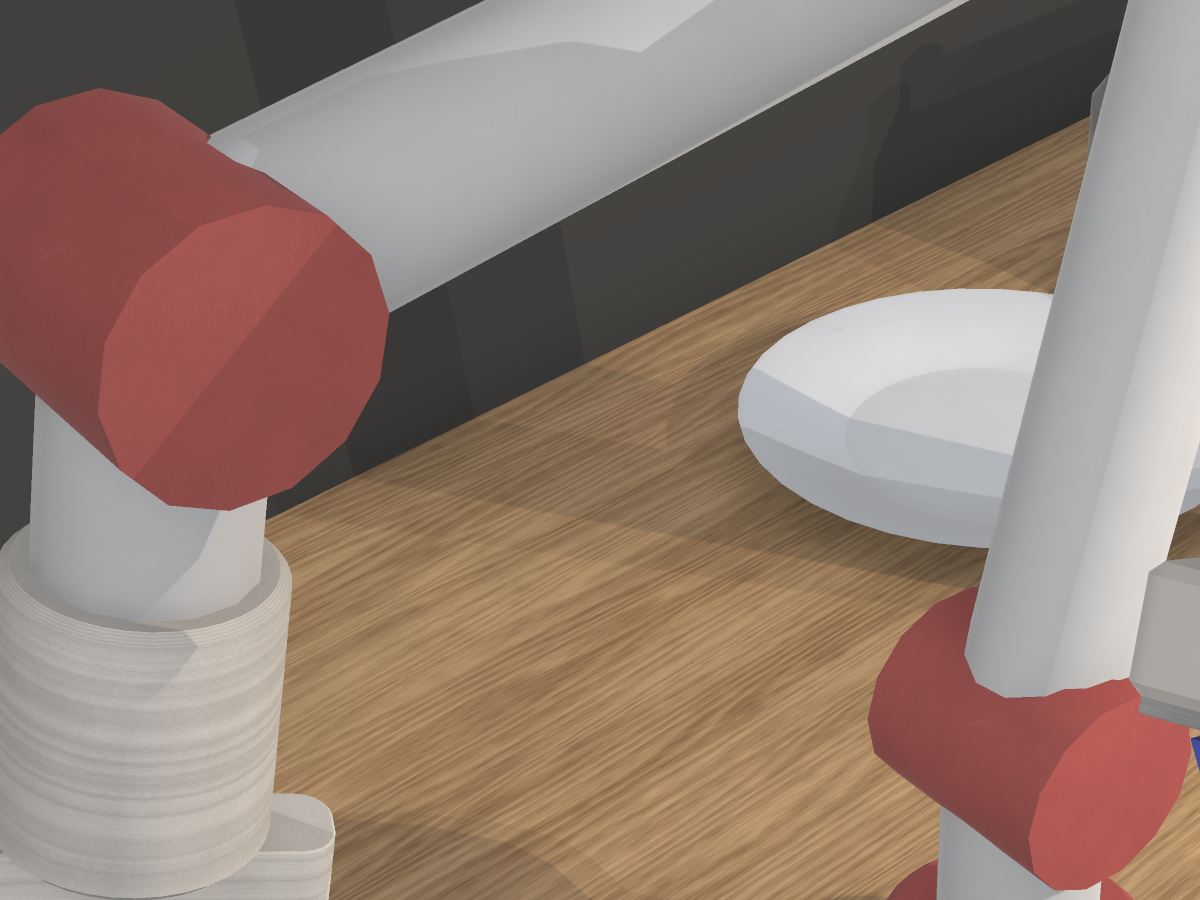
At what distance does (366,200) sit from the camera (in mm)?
626

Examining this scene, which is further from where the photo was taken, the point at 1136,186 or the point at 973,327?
the point at 973,327

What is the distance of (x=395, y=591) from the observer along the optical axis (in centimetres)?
121.3

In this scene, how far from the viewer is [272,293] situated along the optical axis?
0.601 metres

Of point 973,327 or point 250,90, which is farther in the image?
point 973,327

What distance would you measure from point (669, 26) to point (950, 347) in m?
0.720

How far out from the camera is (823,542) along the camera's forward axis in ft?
4.055

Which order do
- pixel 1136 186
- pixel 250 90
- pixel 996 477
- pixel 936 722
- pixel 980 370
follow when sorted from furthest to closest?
pixel 980 370, pixel 996 477, pixel 250 90, pixel 936 722, pixel 1136 186

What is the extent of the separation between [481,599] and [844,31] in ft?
1.808

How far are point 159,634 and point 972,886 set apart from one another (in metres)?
0.383

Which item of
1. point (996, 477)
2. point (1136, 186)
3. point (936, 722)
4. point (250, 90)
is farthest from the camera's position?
point (996, 477)

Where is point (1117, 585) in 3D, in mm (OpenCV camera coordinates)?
(162, 42, 870)

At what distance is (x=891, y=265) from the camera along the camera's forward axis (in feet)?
4.785

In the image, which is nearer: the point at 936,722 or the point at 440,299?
the point at 936,722

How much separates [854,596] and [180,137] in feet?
2.048

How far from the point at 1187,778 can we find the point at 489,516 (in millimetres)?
344

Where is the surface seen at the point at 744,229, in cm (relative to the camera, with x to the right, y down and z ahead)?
(7.4, -11.3, 142.7)

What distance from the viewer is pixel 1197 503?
121.6 cm

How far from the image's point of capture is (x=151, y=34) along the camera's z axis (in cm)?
111.9

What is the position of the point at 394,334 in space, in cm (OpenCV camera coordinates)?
(-9.4, -5.3, 127.8)

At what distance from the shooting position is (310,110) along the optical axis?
2.081 feet

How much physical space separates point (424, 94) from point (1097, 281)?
279mm

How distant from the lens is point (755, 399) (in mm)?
1307
